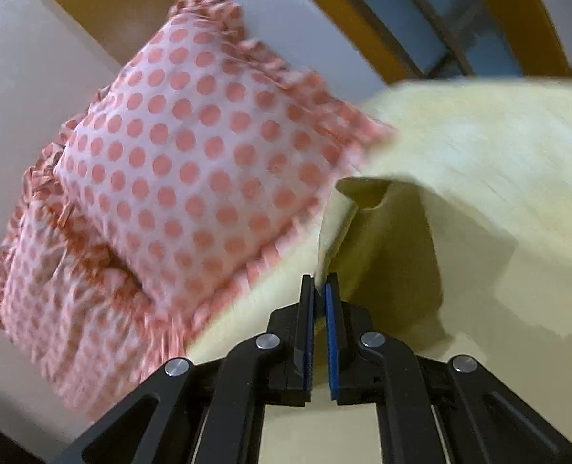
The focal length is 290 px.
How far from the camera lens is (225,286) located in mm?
362

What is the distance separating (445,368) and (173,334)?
399 mm

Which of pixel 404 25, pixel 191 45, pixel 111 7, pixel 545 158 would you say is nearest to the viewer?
pixel 545 158

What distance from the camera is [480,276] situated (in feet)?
0.437

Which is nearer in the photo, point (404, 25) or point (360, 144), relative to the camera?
point (360, 144)

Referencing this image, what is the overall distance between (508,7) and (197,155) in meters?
1.426

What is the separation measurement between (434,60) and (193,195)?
2.831 m

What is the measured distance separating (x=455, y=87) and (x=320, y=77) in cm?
18.2

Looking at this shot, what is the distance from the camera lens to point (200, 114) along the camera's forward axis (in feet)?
1.009

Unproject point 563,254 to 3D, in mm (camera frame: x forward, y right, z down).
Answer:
(96, 134, 15)

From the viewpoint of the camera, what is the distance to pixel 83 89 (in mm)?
398

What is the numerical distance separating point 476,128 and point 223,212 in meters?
0.266

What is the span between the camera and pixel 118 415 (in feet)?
0.167

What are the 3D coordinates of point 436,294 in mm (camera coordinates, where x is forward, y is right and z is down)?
(150, 84, 37)

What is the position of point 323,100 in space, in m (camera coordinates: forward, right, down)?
(0.367, 0.048, -0.176)

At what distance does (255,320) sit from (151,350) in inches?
9.98

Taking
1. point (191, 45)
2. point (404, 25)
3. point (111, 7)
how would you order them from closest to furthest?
point (191, 45)
point (111, 7)
point (404, 25)

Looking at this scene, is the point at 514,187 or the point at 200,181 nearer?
the point at 514,187

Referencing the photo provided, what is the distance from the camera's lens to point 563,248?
97 mm

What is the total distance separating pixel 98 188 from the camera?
1.078ft

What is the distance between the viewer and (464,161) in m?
0.190

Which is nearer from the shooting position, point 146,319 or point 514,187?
point 514,187

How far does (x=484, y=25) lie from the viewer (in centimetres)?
84.8
